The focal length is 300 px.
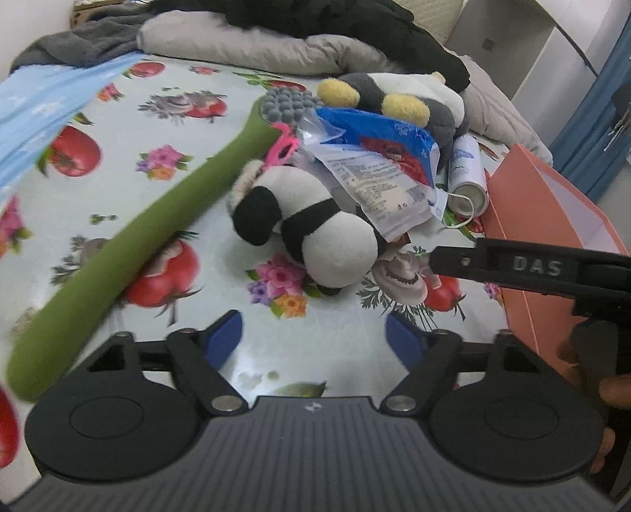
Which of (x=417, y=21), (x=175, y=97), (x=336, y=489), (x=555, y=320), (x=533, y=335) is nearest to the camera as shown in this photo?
(x=336, y=489)

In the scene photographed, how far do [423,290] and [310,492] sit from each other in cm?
25.3

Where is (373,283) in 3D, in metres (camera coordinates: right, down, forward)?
(0.051, 0.031, 0.253)

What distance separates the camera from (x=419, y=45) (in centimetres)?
46.9

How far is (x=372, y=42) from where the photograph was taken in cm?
48.9

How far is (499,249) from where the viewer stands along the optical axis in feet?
0.434

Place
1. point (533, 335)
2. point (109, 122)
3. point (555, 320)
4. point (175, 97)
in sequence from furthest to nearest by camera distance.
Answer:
point (175, 97) → point (109, 122) → point (533, 335) → point (555, 320)

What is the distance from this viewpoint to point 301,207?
20.6 cm

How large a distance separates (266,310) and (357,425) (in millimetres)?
162

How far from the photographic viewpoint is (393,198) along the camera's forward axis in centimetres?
23.0

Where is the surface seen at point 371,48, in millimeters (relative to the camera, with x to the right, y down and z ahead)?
(115, -404, 492)

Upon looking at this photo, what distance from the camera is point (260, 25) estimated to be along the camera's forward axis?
1.644 feet

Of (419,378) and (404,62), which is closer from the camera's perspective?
(419,378)

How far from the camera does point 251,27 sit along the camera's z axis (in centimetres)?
49.9

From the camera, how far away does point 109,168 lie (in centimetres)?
23.8

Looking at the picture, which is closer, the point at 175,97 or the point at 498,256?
the point at 498,256

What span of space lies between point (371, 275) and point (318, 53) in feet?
1.493

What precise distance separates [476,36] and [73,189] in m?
2.372

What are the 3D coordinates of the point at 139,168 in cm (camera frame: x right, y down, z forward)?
(-17.7, -8.0, 25.3)

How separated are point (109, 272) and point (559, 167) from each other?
275.1 cm

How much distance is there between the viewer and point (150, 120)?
0.302 meters

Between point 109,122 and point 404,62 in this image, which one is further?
point 404,62

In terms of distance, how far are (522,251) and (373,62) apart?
537 millimetres
